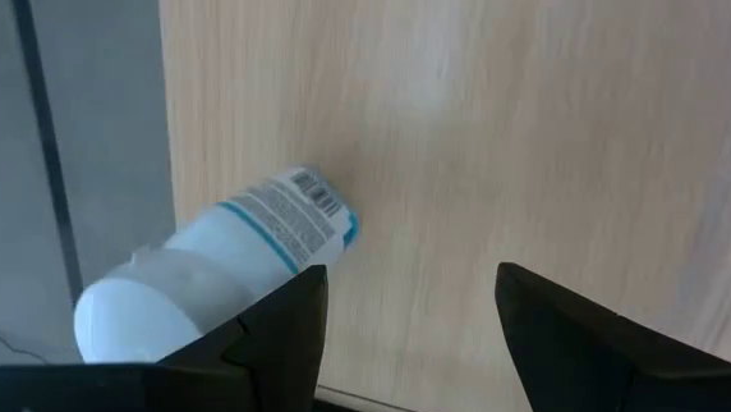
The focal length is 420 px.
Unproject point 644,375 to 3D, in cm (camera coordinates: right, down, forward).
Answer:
(3.8, 2.3, 5.4)

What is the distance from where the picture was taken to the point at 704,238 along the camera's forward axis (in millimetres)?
257

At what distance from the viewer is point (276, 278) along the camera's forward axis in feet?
0.38

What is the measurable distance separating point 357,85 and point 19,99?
1250 millimetres

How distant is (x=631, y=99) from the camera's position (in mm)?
122

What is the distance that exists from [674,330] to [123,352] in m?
0.33

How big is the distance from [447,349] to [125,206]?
1060mm

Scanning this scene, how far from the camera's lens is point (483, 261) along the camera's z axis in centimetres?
15.1

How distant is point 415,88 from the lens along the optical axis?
140mm

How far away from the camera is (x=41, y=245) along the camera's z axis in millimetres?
1164

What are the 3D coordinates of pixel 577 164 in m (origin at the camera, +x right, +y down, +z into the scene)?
(0.068, -0.013, 0.132)

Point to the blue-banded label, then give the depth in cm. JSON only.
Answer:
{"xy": [290, 220], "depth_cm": 13.2}

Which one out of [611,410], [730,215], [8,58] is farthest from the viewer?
[8,58]

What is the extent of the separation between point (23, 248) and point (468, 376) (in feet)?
4.75

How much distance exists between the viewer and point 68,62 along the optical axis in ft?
3.12

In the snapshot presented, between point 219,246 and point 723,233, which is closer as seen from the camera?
point 219,246

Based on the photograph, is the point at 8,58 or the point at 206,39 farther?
the point at 8,58

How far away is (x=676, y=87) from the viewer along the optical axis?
11.8 cm
